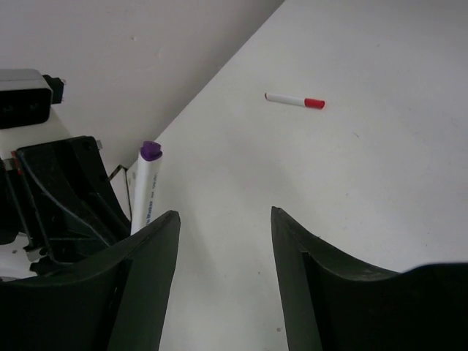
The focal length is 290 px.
> Rotate this picture by 180°. Which side is the thin white red-tipped pen at [289, 100] on relative to the purple cap at [150, 151], right or left?
left
> Tap the purple cap at [150, 151] on its side farthest from the thin white red-tipped pen at [289, 100]. Does it scoot right or left as the camera sees it?
right
> If someone wrongly assumed the purple cap at [150, 151] and the thin white red-tipped pen at [289, 100] were equally far from the camera, would they overestimate or underestimate how big the thin white red-tipped pen at [289, 100] is compared with the purple cap at [150, 151]?
underestimate
